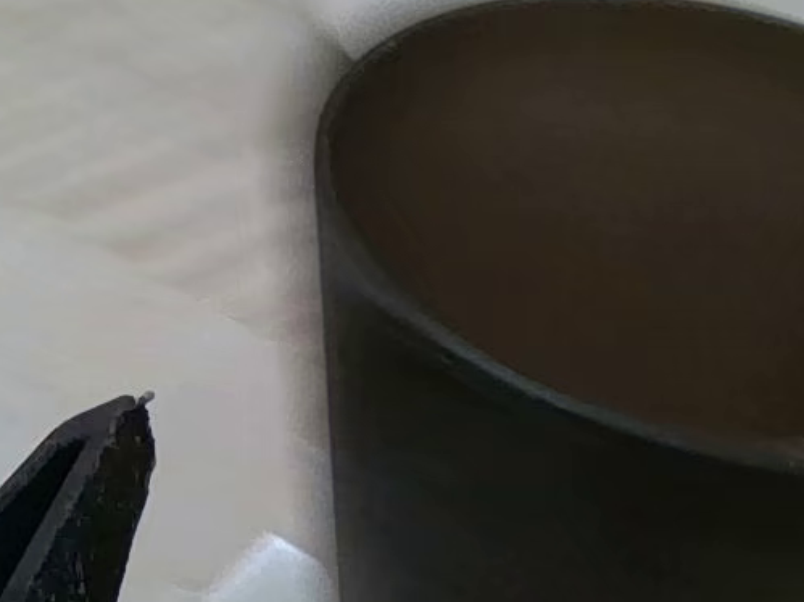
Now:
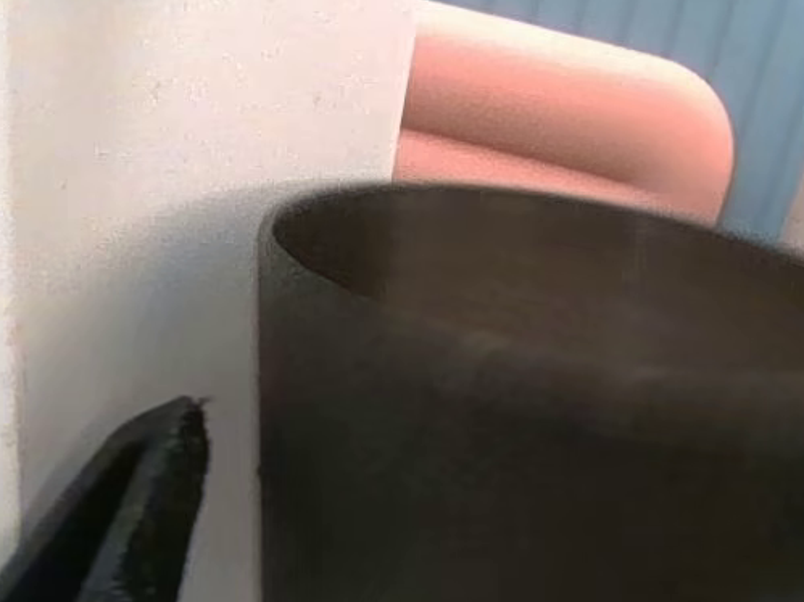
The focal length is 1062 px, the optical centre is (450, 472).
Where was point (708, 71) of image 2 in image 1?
out of view
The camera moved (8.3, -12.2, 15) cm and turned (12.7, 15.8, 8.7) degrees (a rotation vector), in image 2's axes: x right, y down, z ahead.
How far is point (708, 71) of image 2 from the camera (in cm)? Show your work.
Same point in image 1: out of view, so can't triangulate
Depth ≈ 109.8 cm
